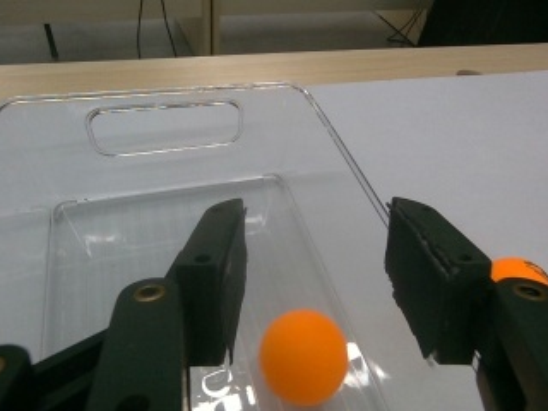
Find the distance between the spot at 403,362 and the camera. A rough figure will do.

0.20 meters

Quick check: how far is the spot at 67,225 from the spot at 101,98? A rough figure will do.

0.09 meters

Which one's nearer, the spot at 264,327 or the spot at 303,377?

the spot at 303,377

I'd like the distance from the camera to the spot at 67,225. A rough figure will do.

0.23 meters

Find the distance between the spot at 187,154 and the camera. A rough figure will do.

0.28 meters

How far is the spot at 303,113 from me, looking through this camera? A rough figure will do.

0.22 meters

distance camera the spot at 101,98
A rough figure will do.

0.19 meters

